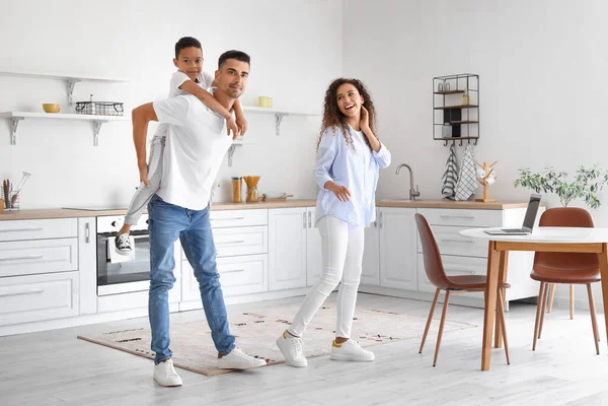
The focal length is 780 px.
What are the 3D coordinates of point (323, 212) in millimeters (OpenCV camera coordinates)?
(98, 48, 3896)

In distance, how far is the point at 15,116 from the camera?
5266 millimetres

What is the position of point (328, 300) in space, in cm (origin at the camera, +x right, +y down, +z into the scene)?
(20, 78, 627)

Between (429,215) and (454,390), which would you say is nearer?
(454,390)

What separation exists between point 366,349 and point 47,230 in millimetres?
2200

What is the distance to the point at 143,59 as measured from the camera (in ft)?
20.1

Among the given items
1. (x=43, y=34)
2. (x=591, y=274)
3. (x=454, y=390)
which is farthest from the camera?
(x=43, y=34)

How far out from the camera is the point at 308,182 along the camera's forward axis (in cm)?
732

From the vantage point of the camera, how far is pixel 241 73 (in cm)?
360

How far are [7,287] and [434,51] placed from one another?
13.0ft

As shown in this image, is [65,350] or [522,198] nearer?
[65,350]

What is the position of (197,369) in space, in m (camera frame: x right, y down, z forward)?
(-0.53, 0.83, 3.89)

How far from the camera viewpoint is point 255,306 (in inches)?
238

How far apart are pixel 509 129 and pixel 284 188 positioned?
207 centimetres

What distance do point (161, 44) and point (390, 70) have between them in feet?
6.95

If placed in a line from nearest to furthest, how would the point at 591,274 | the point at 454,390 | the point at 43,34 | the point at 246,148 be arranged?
the point at 454,390 < the point at 591,274 < the point at 43,34 < the point at 246,148

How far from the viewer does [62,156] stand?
570 cm

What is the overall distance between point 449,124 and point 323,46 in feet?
5.29

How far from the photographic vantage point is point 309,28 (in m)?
7.30

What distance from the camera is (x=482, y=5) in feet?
21.0

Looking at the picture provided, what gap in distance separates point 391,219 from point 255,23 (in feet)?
6.96

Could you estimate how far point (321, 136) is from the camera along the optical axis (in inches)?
158

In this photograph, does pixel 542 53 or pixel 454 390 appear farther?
pixel 542 53
